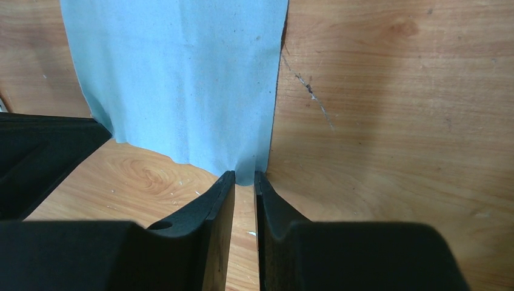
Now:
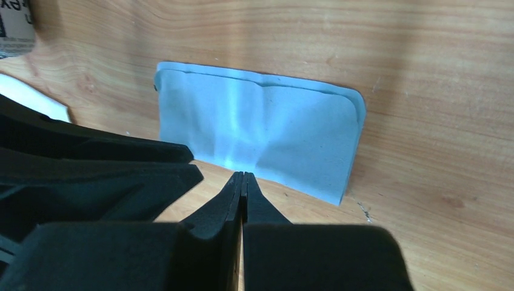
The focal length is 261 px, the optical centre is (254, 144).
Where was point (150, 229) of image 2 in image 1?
on the gripper
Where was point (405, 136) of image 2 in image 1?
out of view
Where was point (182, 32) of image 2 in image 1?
out of view
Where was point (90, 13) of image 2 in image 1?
out of view
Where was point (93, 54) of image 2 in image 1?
out of view
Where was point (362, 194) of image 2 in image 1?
[297, 60]
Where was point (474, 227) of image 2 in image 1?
[436, 57]
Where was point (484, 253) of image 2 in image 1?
[456, 96]
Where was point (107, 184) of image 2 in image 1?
moved
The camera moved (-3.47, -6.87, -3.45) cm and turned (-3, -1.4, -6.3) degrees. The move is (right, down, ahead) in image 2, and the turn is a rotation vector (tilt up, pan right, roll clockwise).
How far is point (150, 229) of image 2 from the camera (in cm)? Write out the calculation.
Same point in image 1: it moves with the camera, so can't triangulate
Estimated depth ≈ 3.3 cm
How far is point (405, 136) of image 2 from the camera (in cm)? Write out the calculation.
Same point in image 1: out of view, so can't triangulate
Estimated depth ≈ 12.3 cm
